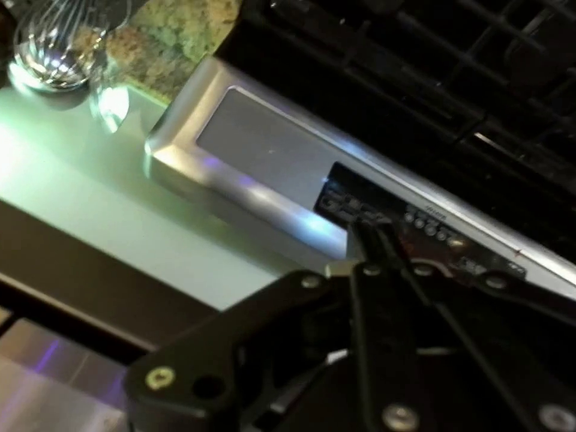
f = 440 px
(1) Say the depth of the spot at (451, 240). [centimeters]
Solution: 60.0
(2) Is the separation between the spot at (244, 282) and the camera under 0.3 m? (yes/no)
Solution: no
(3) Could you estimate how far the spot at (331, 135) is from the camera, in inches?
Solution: 23.8
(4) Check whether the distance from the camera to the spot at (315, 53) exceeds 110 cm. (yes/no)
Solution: no
